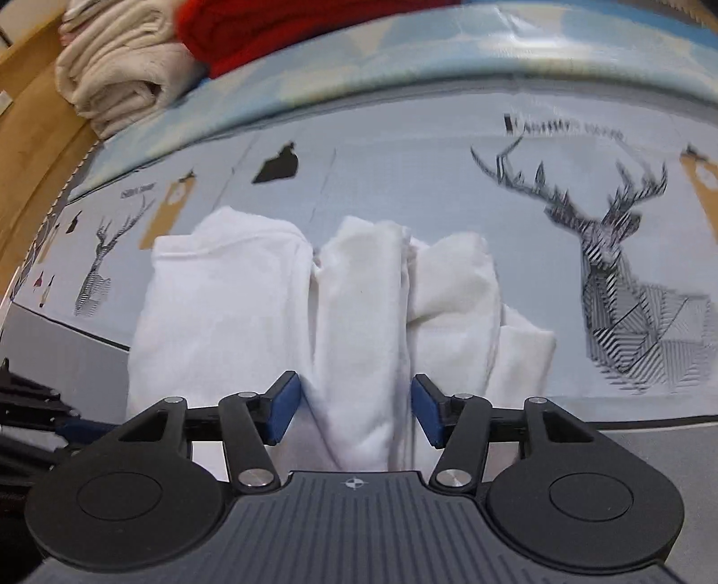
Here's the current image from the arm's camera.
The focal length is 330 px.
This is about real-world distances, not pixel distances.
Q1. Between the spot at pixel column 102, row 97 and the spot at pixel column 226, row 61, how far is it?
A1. 46.9 centimetres

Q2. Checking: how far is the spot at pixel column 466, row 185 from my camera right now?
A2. 24.1 centimetres

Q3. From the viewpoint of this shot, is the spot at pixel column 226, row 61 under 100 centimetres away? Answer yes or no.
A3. yes

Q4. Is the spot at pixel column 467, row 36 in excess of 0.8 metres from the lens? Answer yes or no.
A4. no

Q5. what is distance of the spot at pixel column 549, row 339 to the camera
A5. 15.4 centimetres

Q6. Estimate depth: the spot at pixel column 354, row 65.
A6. 39.3 centimetres

